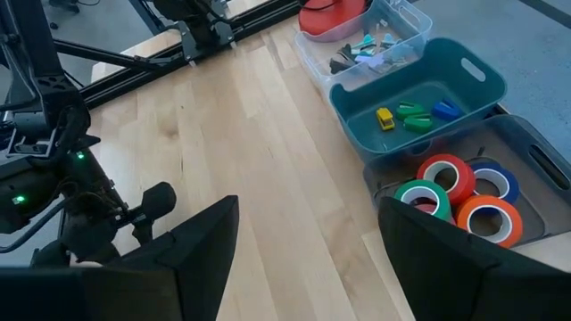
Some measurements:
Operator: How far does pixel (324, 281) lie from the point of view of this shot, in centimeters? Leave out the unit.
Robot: 37.6
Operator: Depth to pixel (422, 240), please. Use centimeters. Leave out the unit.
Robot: 7.9
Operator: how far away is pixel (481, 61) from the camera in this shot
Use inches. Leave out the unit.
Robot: 15.2
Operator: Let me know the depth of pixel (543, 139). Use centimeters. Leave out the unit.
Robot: 31.2
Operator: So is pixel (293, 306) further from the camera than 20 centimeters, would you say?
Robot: Yes
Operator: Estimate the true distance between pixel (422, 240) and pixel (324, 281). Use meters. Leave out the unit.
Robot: 0.328
